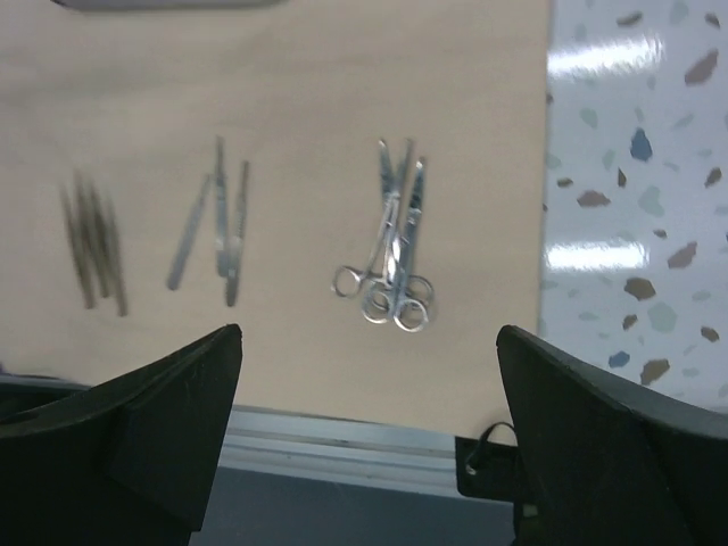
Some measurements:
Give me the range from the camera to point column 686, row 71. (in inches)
About 11 inches.
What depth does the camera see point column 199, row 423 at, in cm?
About 11 centimetres.
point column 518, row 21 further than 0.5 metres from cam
No.
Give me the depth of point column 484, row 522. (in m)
About 0.41 metres.
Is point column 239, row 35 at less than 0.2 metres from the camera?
No.
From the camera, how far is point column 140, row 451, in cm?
About 8 centimetres.
